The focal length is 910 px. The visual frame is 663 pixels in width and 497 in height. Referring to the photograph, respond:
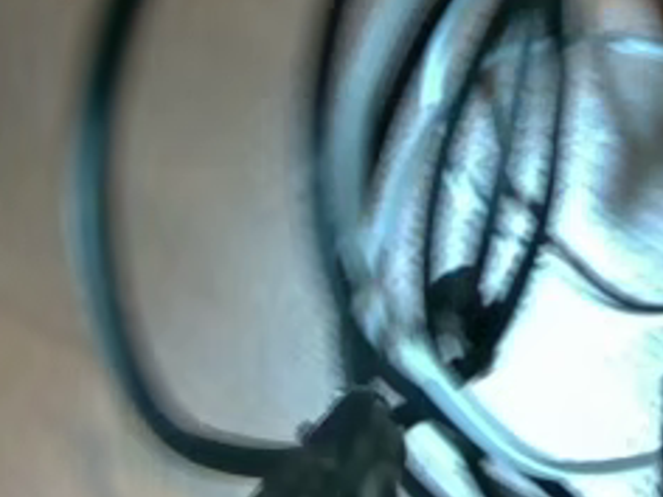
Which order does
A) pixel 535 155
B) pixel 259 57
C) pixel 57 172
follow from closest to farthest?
pixel 535 155
pixel 259 57
pixel 57 172

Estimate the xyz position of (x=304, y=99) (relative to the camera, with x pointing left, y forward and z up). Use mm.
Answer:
(6, 238, 39)

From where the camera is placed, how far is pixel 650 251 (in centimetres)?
19.8

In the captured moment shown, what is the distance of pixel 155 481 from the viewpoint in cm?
32.7

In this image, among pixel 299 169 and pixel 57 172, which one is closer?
pixel 299 169

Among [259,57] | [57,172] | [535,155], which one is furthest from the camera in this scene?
[57,172]

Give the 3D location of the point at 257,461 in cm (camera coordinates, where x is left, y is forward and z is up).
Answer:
(2.1, 29.5, -6.4)

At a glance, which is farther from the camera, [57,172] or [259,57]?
[57,172]

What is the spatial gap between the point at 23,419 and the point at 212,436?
0.291ft

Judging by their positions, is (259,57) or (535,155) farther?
(259,57)

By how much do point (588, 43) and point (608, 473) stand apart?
105mm

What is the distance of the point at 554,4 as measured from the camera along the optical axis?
189mm

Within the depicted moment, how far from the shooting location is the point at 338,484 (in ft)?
0.294

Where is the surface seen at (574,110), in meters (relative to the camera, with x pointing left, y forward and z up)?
(-0.054, 0.196, 0.030)

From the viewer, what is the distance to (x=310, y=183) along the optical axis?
247mm

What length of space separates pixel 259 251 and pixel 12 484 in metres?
0.169

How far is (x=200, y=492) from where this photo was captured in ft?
1.035

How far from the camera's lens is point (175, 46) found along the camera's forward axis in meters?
0.257

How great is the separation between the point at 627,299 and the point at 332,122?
0.283ft

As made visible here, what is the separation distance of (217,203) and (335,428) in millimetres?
179

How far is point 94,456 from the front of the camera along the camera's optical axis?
34.1 centimetres

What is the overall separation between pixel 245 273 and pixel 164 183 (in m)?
0.036

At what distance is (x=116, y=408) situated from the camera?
325mm
